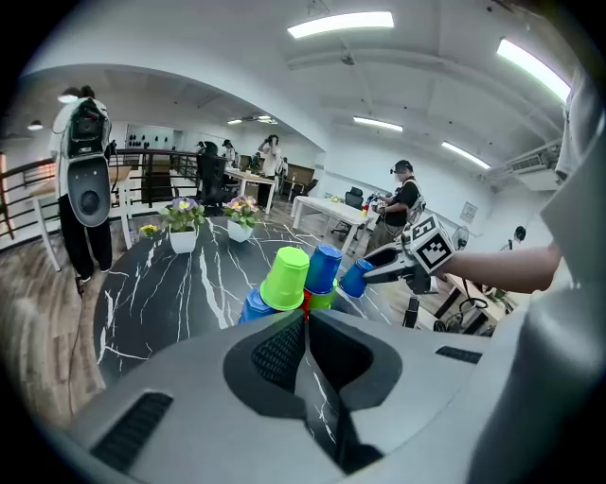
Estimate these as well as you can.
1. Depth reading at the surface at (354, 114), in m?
That's 3.07 m.
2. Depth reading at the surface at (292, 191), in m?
That's 5.08 m.
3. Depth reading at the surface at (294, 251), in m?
That's 0.21 m.
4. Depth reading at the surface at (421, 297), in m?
That's 1.88 m.
